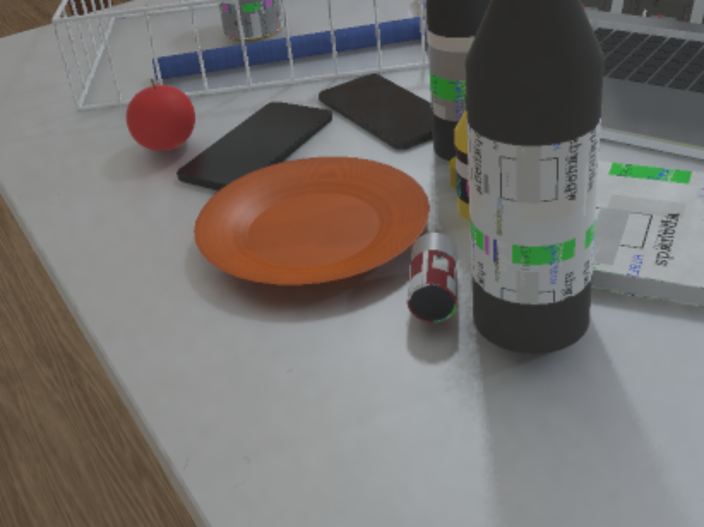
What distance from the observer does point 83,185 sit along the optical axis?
839 mm

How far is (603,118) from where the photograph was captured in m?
0.823

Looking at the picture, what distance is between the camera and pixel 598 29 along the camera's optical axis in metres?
0.985

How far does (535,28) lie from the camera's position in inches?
19.12

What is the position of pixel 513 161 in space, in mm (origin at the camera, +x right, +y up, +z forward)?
(90, 57, 522)

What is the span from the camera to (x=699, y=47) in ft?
3.033

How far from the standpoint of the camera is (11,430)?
1814mm

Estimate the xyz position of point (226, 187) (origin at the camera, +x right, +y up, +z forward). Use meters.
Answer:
(-0.106, 0.064, 0.776)

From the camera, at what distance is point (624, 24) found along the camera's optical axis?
0.992m

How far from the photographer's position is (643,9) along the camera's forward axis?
98.2 cm

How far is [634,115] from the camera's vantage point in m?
0.822
